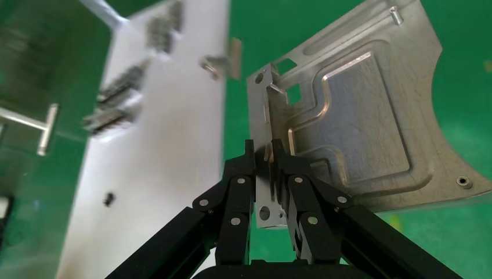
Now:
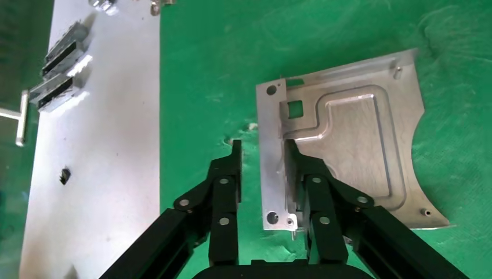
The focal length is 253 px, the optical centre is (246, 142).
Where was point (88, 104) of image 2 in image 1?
[136, 136]
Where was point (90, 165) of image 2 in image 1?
[134, 192]
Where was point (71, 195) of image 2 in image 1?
[113, 216]
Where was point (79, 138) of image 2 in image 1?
[126, 166]
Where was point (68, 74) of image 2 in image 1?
[119, 108]
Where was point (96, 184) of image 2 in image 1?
[138, 210]
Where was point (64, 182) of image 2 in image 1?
[107, 205]
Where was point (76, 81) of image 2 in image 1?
[127, 116]
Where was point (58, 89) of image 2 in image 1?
[110, 121]
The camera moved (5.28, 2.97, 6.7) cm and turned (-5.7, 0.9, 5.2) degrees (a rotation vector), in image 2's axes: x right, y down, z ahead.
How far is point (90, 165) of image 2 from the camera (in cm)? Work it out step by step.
Same point in image 1: (134, 192)
Lens distortion: small
Corrected for the turn = (134, 192) rotated by (5.7, -0.9, -5.2) degrees = (135, 177)
Disparity in x = 135 - 90 = 45 px
Pixels from centre = 135 - 246 = -111 px
Depth = (focal length * move right - pixels from centre * move ahead) / disparity = (253 * 5.28 - (-111) * 6.7) / 45 = (1335.84 - (-743.7)) / 45 = 2079.54 / 45 = 46.2 cm
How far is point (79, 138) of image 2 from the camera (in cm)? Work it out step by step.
Same point in image 1: (126, 166)
Lens distortion: small
Corrected for the turn = (126, 166) rotated by (5.7, -0.9, -5.2) degrees = (123, 152)
Disparity in x = 123 - 79 = 44 px
Pixels from centre = 123 - 246 = -123 px
Depth = (focal length * move right - pixels from centre * move ahead) / disparity = (253 * 5.28 - (-123) * 6.7) / 44 = (1335.84 - (-824.1)) / 44 = 2159.94 / 44 = 49.1 cm
